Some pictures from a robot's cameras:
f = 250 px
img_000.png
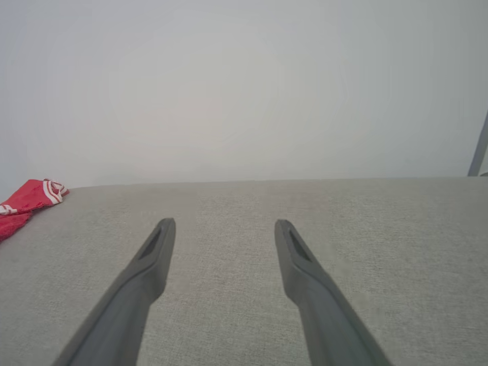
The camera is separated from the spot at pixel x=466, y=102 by 477 mm.
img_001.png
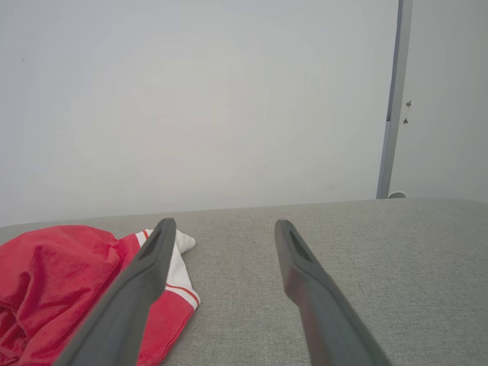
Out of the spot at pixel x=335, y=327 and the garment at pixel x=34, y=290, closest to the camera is the spot at pixel x=335, y=327.
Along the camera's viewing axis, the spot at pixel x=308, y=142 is 573 mm out.
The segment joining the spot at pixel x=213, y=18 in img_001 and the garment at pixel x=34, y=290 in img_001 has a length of 520 mm.
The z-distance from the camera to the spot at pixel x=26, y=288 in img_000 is 283 mm.
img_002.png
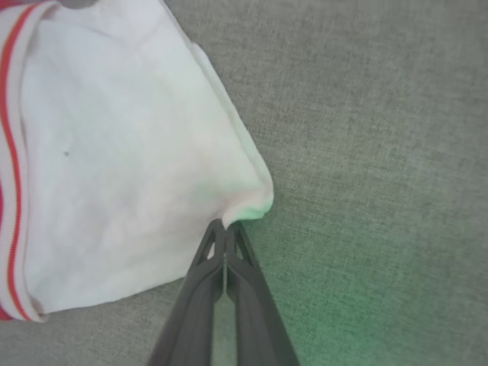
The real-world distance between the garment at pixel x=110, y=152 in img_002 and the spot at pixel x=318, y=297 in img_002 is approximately 104 mm.
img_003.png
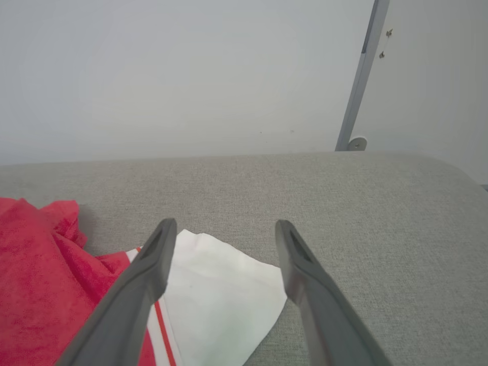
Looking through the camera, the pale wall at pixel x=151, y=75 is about 445 mm away.
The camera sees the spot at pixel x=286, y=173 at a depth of 350 mm.
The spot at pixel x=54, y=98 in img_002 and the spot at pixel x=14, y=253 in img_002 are 71 mm apart.
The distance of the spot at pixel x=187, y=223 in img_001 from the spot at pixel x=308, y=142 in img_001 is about 326 mm.
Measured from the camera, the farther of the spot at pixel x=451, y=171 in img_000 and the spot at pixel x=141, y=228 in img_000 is the spot at pixel x=451, y=171 in img_000.
